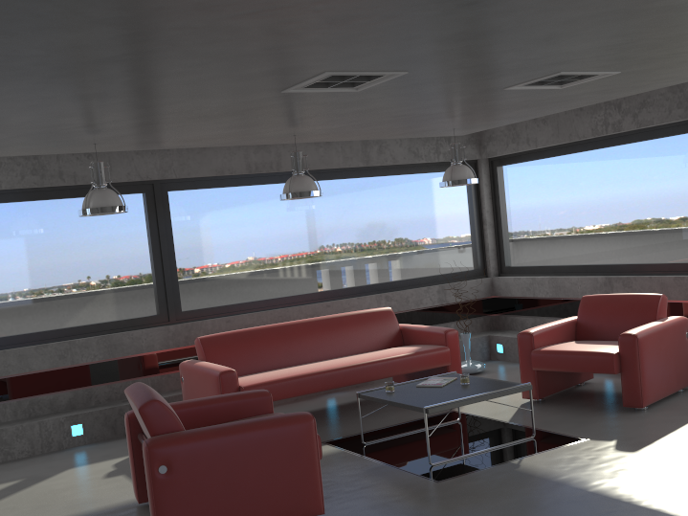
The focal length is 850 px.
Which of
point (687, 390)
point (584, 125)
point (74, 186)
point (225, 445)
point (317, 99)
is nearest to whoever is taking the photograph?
point (225, 445)

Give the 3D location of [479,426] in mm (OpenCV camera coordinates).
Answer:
(1144, 1418, 7119)

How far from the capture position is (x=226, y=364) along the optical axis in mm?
8007

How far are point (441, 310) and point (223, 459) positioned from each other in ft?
19.2

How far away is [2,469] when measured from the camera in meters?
7.20

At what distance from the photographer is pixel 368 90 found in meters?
5.60

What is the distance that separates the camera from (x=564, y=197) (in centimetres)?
988

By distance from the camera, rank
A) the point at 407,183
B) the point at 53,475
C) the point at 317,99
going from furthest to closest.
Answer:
the point at 407,183, the point at 53,475, the point at 317,99

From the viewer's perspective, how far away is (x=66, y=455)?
751 cm

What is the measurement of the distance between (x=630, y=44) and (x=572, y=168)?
4844mm

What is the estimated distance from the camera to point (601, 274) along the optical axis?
30.9ft

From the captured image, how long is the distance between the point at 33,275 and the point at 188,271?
1577mm

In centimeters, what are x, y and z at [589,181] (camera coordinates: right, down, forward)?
(272, -84, 953)

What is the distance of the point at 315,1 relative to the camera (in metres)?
3.32

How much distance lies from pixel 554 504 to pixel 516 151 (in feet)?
19.3

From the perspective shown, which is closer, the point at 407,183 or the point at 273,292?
the point at 273,292

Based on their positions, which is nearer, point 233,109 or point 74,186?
point 233,109

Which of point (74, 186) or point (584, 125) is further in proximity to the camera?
point (584, 125)

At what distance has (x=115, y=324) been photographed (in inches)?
333

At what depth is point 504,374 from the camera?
9.30m

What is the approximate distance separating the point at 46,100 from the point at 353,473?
10.7ft

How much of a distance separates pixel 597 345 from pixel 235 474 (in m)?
3.93

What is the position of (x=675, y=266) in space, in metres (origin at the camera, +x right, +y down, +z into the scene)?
(3.31, 0.09, 8.60)
